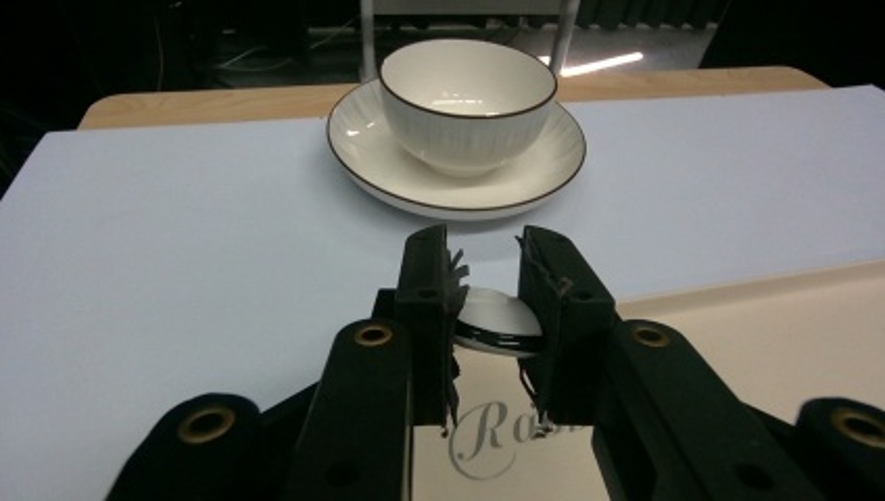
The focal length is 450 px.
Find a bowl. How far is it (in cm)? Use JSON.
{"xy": [468, 90], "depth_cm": 33.9}
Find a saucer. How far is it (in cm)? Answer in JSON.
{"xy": [501, 193], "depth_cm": 31.4}
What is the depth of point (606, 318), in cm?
7.8
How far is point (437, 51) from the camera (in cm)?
32.7
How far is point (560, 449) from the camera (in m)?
0.199
